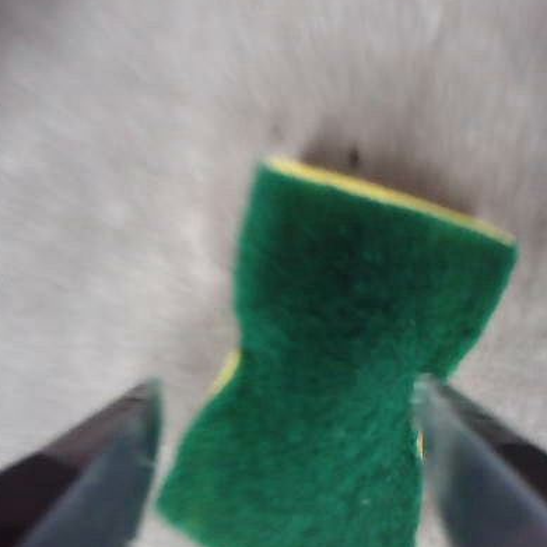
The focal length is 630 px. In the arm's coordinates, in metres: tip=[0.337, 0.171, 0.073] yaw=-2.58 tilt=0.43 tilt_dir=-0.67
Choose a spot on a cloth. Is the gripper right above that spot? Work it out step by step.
Cloth: pixel (343, 374)
Spot straight below the gripper: (304, 381)
Offset right in the image ~ 0.010 m
Offset up in the image ~ 0.002 m
Image right, in the arm's axes = (cos(yaw), sin(yaw)) = (cos(-2.58), sin(-2.58)) = (-0.846, -0.533)
Image up, in the arm's axes = (-sin(yaw), cos(yaw)) = (0.533, -0.846)
Move = offset right * image right + offset up * image up = 0.010 * (-0.846, -0.533) + 0.002 * (0.533, -0.846) = (-0.007, -0.007) m
Target = tip + move = (0.337, 0.171) + (-0.007, -0.007) = (0.330, 0.164) m
Length of the move = sqrt((-0.007)**2 + (-0.007)**2) = 0.010 m
Lined up (within 0.02 m)? 0.010 < 0.02, so yes
